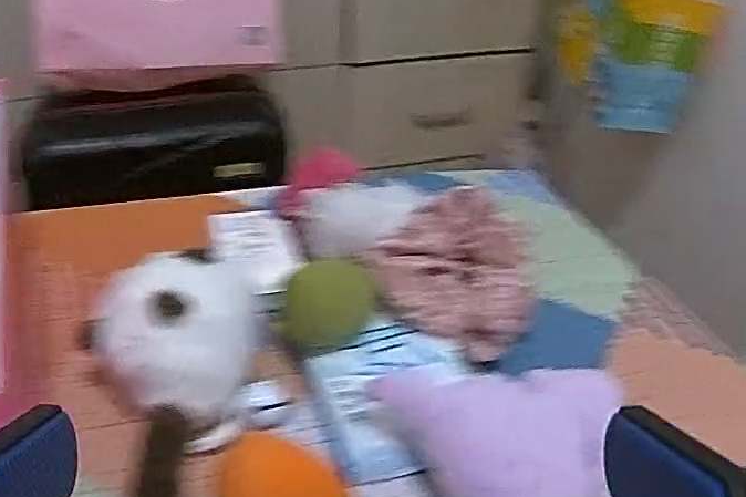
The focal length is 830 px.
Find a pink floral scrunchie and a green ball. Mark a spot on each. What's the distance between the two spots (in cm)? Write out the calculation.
Pink floral scrunchie: at (455, 268), depth ≈ 40.3 cm
Green ball: at (328, 300), depth ≈ 37.4 cm
Gap in the image plane ≈ 6.4 cm
Depth gap = 40.3 - 37.4 = 2.9 cm
Total distance = √(gap in the image plane² + depth gap²) = √(6.4² + 2.9²) = 7.0 cm
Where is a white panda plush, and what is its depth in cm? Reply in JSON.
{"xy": [177, 329], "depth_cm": 33.7}
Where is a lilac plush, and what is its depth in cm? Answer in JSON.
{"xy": [516, 451], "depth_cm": 30.1}
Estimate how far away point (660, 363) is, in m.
0.406
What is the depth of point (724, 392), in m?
0.386
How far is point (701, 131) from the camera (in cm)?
97.6
